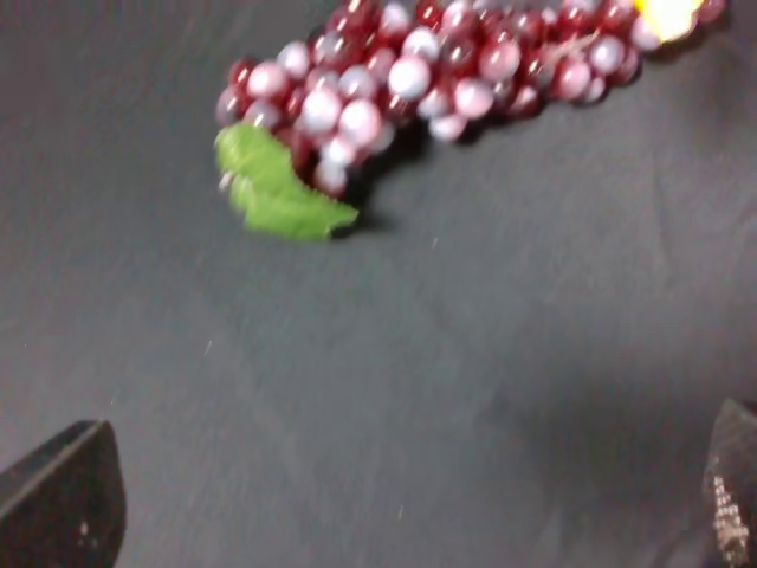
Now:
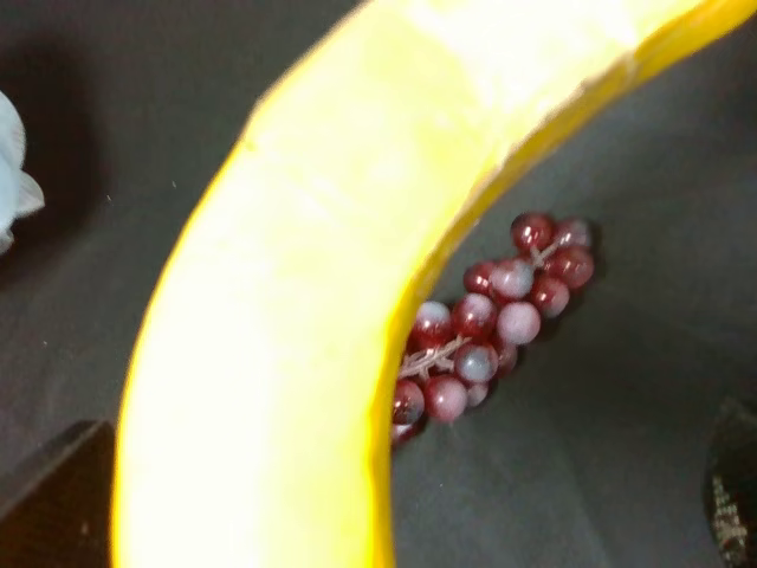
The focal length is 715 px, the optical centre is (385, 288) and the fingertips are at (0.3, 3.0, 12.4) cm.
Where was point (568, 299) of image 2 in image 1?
[692, 28]
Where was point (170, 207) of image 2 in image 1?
out of view
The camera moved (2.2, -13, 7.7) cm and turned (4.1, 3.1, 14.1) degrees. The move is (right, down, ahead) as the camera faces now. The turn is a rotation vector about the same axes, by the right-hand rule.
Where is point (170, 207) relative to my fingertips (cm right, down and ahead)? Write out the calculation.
In image 1: out of view, so can't triangulate
Estimated depth ~ 32.1 cm
Right of the camera ~ -9.5 cm
Down from the camera ~ -3.6 cm
From the fingertips = (right, down, depth) - fingertips = (-9.5, -3.6, 32.1) - (0.3, 3.0, 12.4) = (-9.8, -6.6, 19.7) cm
Is that point where the fingertips would close? no
